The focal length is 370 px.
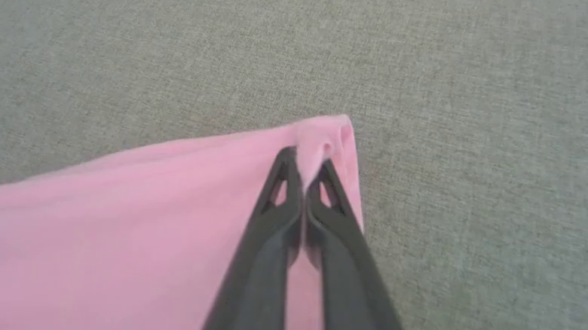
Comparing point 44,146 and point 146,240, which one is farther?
point 44,146

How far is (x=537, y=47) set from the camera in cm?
15.2

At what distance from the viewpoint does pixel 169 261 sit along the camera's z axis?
13.9cm

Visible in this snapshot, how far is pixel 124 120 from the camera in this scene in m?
0.176

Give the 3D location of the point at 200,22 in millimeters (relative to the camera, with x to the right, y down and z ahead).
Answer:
(-49, -75, 189)

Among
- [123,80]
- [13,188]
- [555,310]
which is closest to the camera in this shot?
[555,310]

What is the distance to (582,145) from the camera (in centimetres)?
13.5

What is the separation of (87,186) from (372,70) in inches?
5.15

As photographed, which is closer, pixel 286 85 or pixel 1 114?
pixel 286 85

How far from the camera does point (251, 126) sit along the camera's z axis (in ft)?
0.531

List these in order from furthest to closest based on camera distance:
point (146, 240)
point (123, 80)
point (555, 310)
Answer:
point (123, 80)
point (146, 240)
point (555, 310)

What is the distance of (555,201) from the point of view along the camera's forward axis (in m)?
0.131

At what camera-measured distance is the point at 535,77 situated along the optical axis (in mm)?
147

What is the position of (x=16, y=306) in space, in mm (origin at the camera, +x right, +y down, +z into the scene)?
(-105, 54, 144)

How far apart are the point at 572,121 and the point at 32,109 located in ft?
0.813

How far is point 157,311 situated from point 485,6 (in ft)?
0.609

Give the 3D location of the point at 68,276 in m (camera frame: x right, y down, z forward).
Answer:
(-0.085, 0.042, 0.144)

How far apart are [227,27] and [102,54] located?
70 millimetres

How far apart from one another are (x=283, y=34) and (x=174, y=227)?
0.102 meters

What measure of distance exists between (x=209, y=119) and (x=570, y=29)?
0.162m

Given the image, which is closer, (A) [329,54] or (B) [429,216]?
(B) [429,216]

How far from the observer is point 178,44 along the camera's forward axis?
186mm

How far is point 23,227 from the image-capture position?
0.502 feet
